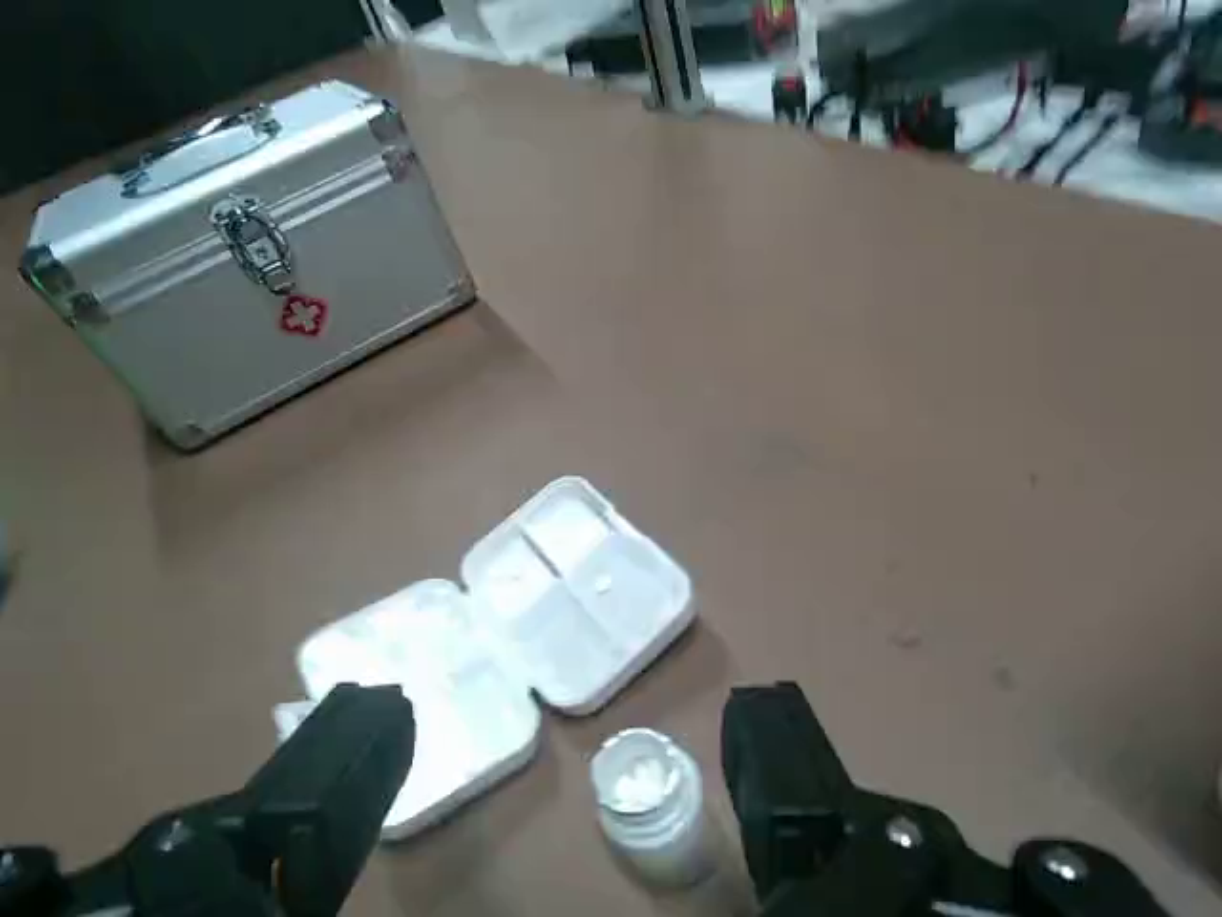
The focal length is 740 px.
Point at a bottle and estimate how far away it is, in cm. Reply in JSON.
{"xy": [646, 782], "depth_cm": 22.6}
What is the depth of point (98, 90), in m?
1.421
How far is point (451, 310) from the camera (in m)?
0.576
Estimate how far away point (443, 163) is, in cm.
87.3
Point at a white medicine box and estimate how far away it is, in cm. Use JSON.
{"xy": [566, 602], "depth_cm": 31.7}
